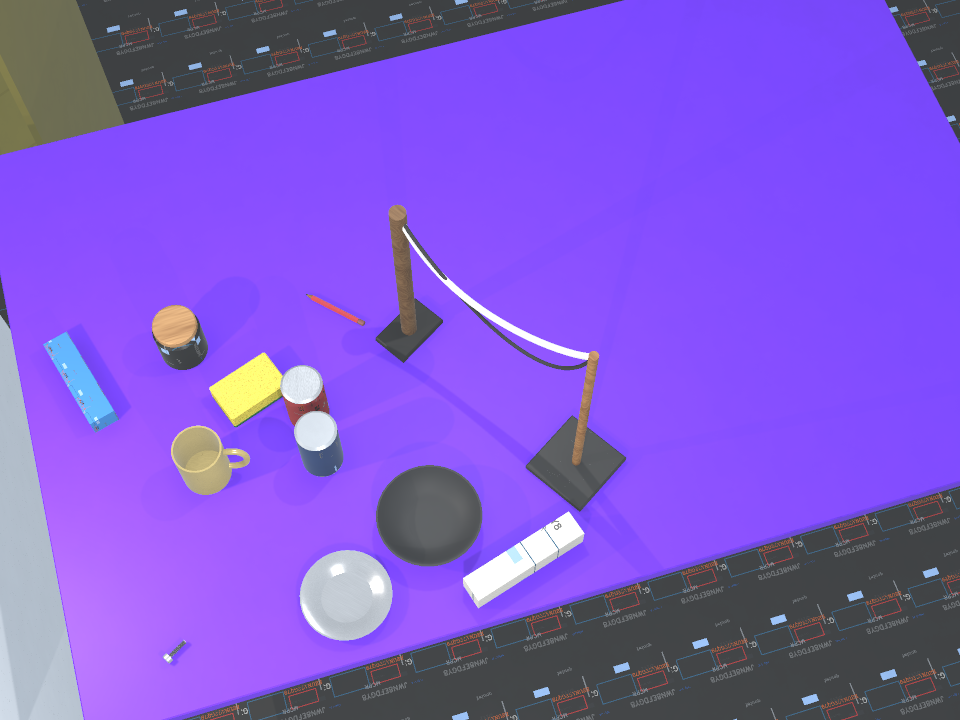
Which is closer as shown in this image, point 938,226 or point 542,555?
point 542,555

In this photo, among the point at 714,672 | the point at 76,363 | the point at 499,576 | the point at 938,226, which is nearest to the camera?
the point at 499,576

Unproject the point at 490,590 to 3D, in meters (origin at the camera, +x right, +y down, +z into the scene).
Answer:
(0.016, 0.348, 2.188)

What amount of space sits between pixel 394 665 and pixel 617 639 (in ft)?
1.525

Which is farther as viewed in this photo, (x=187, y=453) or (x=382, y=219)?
(x=382, y=219)

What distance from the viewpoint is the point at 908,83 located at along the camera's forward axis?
8.626 feet

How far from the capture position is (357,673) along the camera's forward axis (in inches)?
117.45

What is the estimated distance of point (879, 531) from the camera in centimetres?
311.1

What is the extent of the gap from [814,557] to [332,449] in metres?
1.302

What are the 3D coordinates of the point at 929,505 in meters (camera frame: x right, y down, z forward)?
(0.971, 0.314, 3.136)

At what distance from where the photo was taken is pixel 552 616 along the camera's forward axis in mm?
3033

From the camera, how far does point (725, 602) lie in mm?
3046

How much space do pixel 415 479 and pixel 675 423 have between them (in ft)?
1.417

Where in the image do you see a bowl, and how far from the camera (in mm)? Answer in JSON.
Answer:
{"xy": [429, 515], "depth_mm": 2280}

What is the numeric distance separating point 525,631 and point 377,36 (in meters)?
1.562

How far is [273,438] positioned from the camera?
233.9 centimetres

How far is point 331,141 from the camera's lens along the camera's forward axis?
8.455 feet

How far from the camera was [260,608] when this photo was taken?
2222 millimetres

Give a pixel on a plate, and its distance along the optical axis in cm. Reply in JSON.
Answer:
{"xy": [346, 595], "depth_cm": 222.6}
